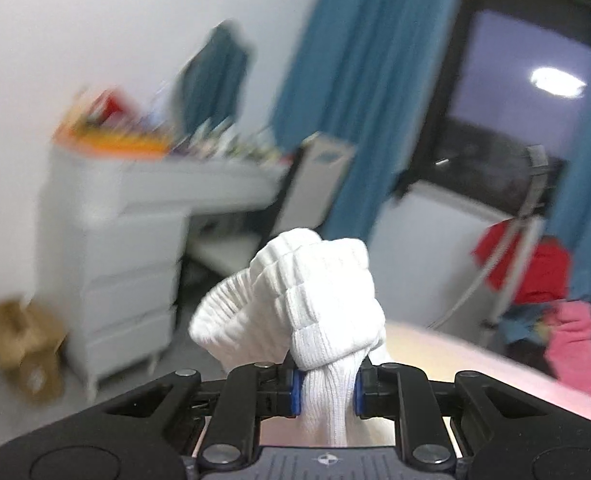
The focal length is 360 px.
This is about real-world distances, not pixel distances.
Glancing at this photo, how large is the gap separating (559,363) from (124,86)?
6.506 feet

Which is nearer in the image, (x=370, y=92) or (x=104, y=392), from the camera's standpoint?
(x=104, y=392)

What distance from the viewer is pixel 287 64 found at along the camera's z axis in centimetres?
196.4

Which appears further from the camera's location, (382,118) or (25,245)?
(382,118)

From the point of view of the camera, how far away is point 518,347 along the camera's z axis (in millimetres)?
1220

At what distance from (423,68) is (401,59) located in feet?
0.43

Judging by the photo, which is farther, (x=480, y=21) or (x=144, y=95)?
(x=480, y=21)

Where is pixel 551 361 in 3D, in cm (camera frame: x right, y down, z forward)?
(95.6, 44.8, 105.5)

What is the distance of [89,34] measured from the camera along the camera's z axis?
99.3cm

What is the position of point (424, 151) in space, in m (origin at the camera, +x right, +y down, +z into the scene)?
(0.704, -0.496, 1.878)

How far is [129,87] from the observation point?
1246 mm

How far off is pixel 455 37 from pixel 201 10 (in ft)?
4.53

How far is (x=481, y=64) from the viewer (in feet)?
5.46

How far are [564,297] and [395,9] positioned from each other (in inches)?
65.79

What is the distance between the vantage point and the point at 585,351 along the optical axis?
3.446ft

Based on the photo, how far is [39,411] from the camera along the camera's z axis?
0.94m

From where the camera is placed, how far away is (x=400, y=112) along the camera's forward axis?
5.569ft

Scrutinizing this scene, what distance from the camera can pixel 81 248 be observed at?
0.94 m

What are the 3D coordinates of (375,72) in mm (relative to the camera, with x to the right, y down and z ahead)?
(413, -905, 1766)

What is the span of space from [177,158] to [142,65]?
0.52 metres

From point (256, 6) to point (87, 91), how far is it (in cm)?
95.8
